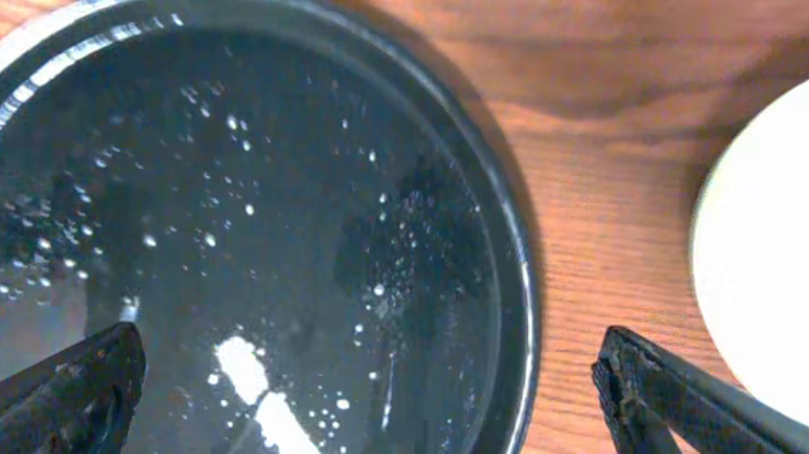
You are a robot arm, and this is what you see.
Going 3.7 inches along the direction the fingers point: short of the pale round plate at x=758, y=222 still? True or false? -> True
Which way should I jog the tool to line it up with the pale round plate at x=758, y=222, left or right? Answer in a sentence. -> Aligning the TCP with the pale round plate at x=758, y=222 requires a shift to the right.
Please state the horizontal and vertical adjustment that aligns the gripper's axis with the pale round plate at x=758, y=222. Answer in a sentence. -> The sideways and vertical offset from the gripper's axis to the pale round plate at x=758, y=222 is 7.6 inches to the right and 1.3 inches down.
